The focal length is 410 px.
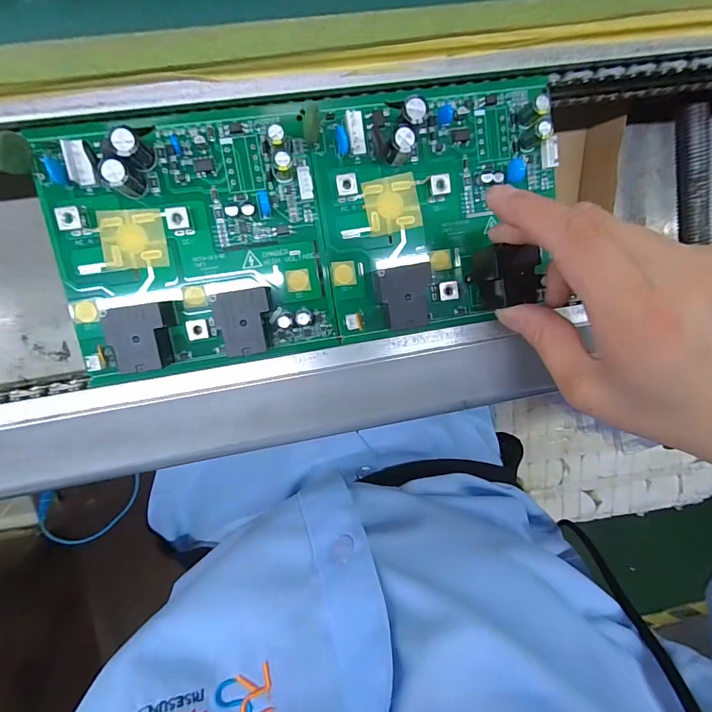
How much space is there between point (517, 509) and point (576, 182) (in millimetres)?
265

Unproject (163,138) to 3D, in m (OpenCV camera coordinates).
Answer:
(-0.093, -0.105, 0.197)

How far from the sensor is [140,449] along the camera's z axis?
0.207 m

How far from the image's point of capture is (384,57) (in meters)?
0.197

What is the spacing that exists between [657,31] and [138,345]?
0.308 m

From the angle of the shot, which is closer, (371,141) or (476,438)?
(371,141)

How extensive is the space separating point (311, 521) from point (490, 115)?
0.236 m

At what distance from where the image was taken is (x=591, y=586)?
226 mm

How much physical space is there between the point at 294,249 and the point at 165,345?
83 mm

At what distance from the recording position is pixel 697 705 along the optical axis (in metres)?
0.167

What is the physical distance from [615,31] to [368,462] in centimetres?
29.6

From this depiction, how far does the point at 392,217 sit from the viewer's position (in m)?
0.217

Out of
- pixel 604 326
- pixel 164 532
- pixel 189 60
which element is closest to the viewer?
pixel 604 326

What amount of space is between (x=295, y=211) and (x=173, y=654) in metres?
0.208

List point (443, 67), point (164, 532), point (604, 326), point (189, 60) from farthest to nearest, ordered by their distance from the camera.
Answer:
1. point (164, 532)
2. point (443, 67)
3. point (189, 60)
4. point (604, 326)

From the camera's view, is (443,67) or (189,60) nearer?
(189,60)

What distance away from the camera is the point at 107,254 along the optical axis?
0.665ft

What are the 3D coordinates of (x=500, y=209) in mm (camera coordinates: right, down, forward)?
(59, -60, 168)

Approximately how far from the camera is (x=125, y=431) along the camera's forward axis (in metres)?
0.204

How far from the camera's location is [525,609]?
0.588 ft

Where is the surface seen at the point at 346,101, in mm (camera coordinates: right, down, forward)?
(-4, -129, 207)

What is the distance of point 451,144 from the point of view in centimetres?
21.4

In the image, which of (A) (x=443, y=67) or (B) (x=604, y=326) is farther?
(A) (x=443, y=67)
